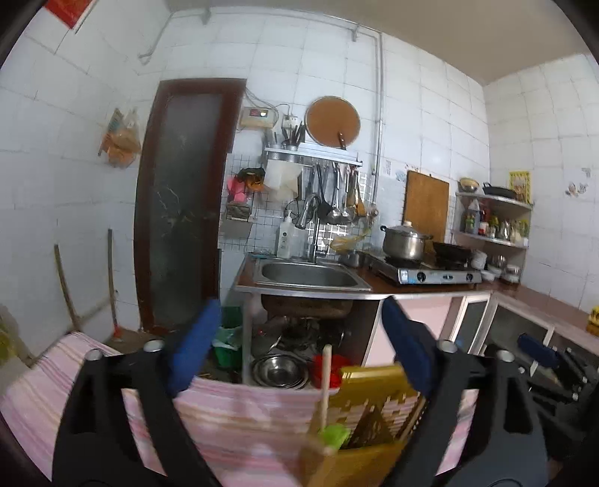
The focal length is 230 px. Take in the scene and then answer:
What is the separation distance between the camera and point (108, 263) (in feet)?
4.14

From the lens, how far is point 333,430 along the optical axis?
130mm

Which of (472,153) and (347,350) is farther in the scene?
(472,153)

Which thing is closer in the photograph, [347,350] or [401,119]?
[347,350]

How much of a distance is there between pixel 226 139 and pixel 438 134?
1.62m

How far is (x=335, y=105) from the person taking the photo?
134.0 centimetres

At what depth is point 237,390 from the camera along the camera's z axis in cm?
32.9

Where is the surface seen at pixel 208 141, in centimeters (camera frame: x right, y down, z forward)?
(-57.8, -62.0, 130.6)

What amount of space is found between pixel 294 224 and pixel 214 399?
1135 millimetres

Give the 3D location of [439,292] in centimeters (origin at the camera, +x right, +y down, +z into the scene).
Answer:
(72.3, 27.5, 100.8)

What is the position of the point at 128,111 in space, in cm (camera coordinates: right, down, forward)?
(-124.0, -92.3, 114.3)

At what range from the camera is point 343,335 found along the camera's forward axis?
48.99 inches

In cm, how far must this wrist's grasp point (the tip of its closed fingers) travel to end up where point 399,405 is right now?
22.6

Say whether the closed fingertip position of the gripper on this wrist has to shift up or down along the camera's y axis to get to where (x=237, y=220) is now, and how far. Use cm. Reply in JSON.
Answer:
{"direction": "up", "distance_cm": 13.6}

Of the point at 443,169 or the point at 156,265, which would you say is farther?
the point at 443,169

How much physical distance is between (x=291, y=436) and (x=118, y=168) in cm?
179.2

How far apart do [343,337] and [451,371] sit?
4.283 feet

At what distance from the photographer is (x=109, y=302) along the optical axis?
1.25 m

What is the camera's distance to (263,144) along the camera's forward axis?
52.41 inches

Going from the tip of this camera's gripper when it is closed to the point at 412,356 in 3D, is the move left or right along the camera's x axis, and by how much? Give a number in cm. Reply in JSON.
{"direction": "right", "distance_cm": 5.0}

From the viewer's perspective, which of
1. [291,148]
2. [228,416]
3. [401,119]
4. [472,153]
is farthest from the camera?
[472,153]

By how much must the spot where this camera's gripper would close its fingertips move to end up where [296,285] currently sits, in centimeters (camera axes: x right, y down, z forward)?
(-1.0, 15.4, 79.4)

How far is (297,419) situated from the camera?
28.3cm

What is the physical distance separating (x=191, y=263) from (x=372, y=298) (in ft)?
3.73

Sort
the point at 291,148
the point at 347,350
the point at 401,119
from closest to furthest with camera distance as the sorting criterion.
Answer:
the point at 347,350 → the point at 291,148 → the point at 401,119

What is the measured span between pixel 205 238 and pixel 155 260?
1.415ft

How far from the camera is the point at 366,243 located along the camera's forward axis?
4.892 ft
